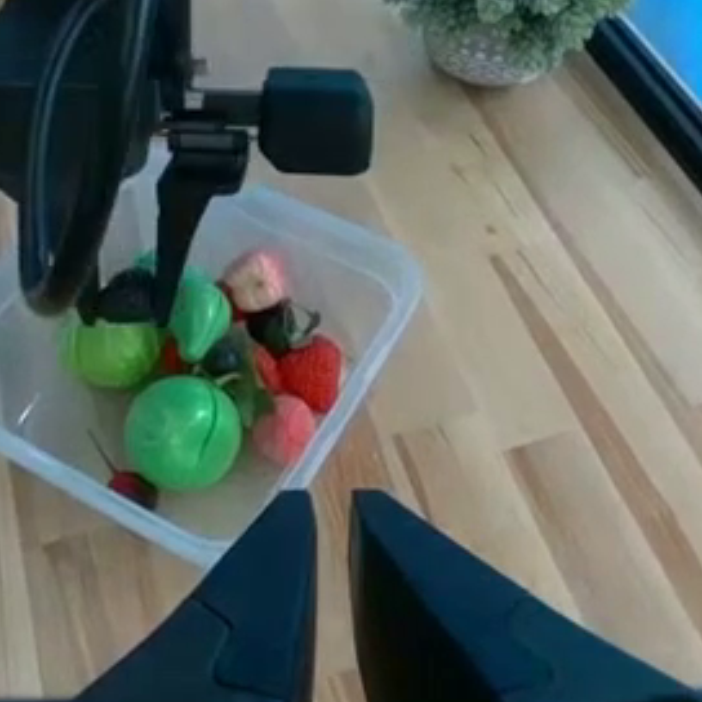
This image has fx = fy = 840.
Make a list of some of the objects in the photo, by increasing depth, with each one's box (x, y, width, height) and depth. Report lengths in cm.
1. green ball: [124, 377, 119, 113]; 36.1 cm
2. pink strawberry: [250, 395, 67, 72]; 37.6 cm
3. red strawberry: [88, 434, 69, 77]; 38.4 cm
4. green ball: [59, 312, 101, 78]; 38.4 cm
5. red strawberry: [279, 336, 64, 77]; 38.9 cm

